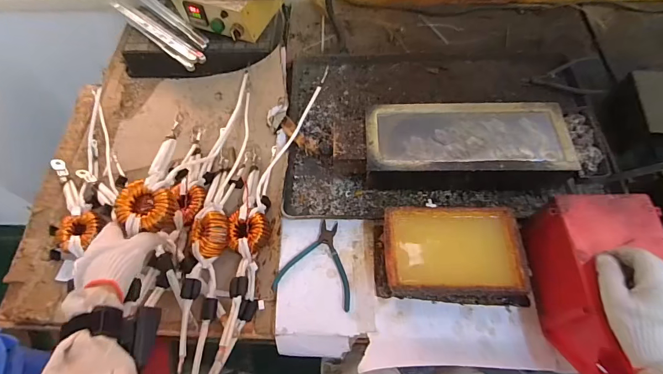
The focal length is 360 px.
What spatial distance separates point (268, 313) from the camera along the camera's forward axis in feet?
1.96

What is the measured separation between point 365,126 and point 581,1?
29.44 inches

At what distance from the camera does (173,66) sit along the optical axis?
32.19 inches

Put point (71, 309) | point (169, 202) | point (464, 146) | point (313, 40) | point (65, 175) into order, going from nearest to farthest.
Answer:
point (71, 309), point (169, 202), point (464, 146), point (65, 175), point (313, 40)

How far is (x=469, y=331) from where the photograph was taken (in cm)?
54.4

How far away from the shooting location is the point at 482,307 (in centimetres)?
56.4

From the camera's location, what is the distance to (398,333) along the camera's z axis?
53.8 cm

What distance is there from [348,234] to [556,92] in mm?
532

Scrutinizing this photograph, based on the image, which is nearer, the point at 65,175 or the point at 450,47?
the point at 65,175

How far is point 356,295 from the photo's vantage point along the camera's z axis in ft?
1.90

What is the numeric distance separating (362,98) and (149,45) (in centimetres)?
50.5

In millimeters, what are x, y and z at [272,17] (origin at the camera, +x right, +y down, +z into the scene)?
(-139, -401, 858)

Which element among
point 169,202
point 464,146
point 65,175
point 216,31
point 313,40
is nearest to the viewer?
point 169,202

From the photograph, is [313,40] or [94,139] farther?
[313,40]

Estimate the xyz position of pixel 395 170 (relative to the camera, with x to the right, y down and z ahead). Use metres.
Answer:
(0.105, -0.027, 0.588)

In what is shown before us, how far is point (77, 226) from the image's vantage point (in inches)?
25.76

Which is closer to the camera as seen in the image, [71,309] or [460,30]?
[71,309]

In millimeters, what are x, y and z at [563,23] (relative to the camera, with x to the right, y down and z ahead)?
(581, -409, 907)

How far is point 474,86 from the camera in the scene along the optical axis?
0.76 m

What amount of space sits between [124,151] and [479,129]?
2.291ft

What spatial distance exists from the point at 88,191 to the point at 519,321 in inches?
30.93

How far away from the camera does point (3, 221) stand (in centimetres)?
149.0

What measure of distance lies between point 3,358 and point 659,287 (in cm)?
77.4
